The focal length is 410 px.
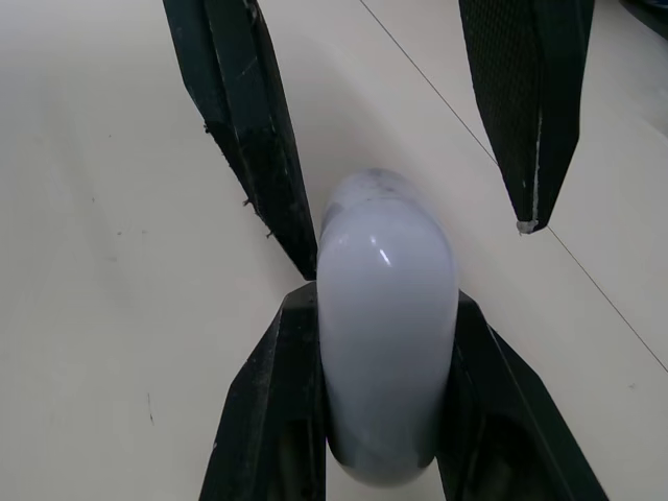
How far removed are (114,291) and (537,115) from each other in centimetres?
15.7

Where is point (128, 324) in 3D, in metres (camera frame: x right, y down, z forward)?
(-0.080, 0.028, 0.154)

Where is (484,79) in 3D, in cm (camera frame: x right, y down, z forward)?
(3.1, -3.6, 8.4)

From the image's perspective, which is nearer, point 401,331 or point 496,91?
point 401,331

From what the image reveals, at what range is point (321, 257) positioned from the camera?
0.06 m

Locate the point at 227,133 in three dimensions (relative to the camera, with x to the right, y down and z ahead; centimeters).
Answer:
(-1.9, -2.0, 7.0)

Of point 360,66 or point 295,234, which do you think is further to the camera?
point 360,66

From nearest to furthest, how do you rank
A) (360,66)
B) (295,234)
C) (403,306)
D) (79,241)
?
(403,306) → (295,234) → (79,241) → (360,66)

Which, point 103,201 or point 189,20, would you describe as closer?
point 189,20

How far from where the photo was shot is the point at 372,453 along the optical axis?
0.07 meters

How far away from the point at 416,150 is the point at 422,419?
0.21 meters

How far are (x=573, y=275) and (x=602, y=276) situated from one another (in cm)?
2.0

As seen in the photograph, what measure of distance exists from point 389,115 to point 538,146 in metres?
0.20

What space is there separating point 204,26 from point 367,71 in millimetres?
235

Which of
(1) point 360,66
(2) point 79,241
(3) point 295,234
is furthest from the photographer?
(1) point 360,66

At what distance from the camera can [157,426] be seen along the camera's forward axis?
0.14 m

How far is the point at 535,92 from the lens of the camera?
69mm

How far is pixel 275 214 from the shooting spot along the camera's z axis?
0.08 metres

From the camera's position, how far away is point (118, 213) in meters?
0.18

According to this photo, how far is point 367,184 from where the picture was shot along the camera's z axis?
72 mm

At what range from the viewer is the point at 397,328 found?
5.8 cm

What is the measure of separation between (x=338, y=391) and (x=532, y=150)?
5.5 centimetres

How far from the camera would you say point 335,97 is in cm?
25.7
